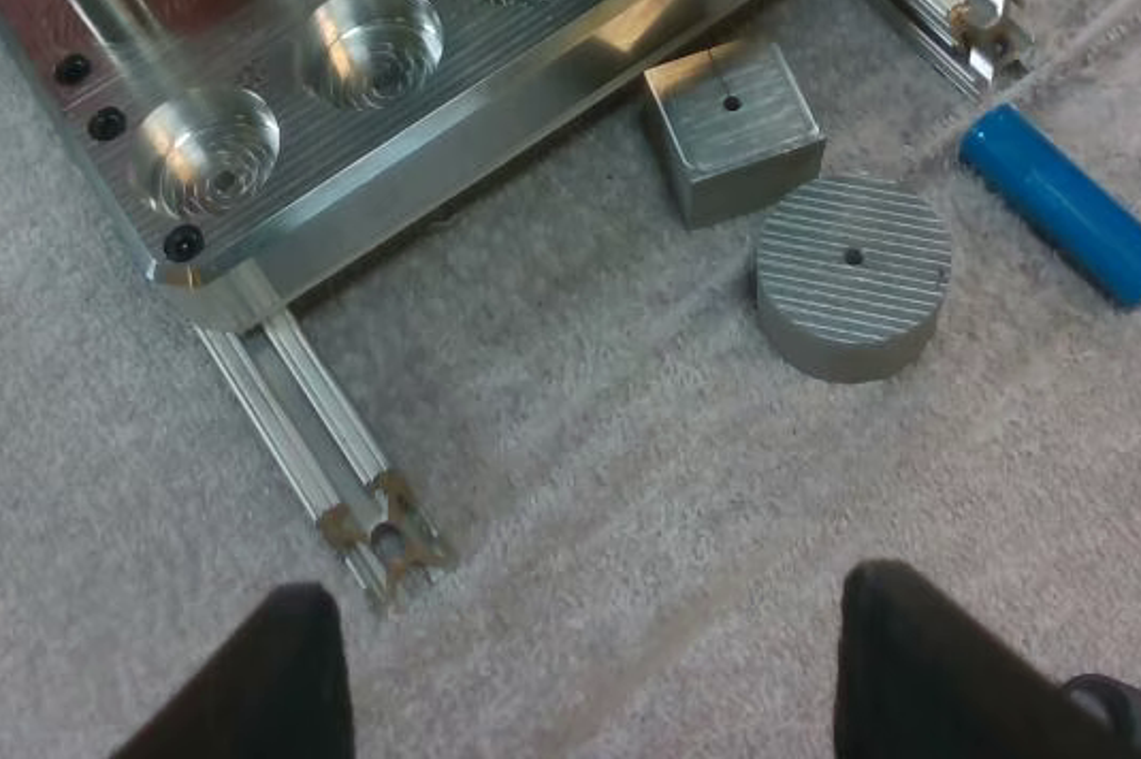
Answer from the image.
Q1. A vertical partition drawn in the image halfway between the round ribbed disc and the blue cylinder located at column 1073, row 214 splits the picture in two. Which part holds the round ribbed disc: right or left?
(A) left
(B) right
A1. (A) left

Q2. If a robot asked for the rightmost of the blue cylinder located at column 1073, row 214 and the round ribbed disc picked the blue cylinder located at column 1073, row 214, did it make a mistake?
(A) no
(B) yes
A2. (A) no

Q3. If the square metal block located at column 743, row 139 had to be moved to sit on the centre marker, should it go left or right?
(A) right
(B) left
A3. (B) left

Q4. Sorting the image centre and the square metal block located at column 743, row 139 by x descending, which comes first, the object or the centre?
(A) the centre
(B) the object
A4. (B) the object

